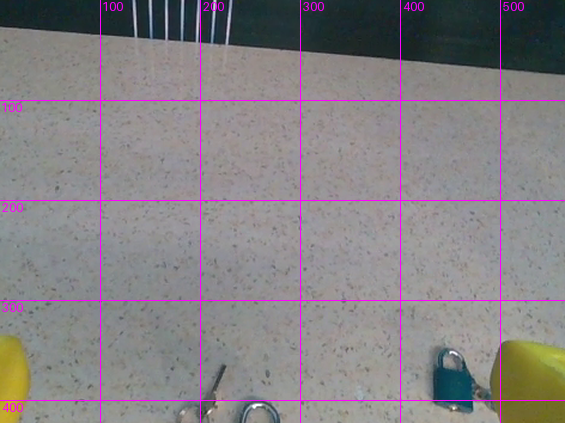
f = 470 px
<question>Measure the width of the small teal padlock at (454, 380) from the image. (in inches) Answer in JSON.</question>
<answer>{"result_in": 1.1}</answer>
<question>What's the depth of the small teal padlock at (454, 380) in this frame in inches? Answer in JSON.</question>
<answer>{"result_in": 12.6}</answer>
